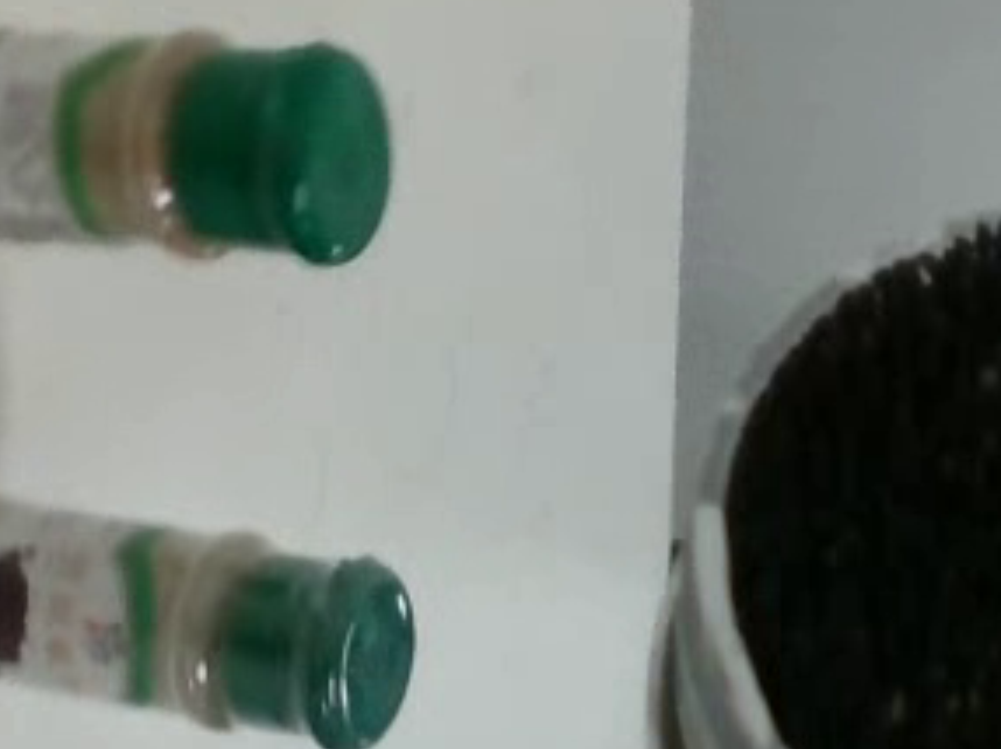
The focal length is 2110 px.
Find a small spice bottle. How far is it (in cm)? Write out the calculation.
Pixel: (197, 145)
Endpoints: (84, 238), (100, 39)
Span in pixels = √((100 − 84)² + (238 − 39)²) = 200 px
Physical span ≈ 3.3 cm
Distance from the camera = focal length × physical span / span in pixels = 2110 × 3.3 / 200 = 34.8 cm
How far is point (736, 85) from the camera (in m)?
1.042
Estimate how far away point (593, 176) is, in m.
0.714
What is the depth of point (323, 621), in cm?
38.0
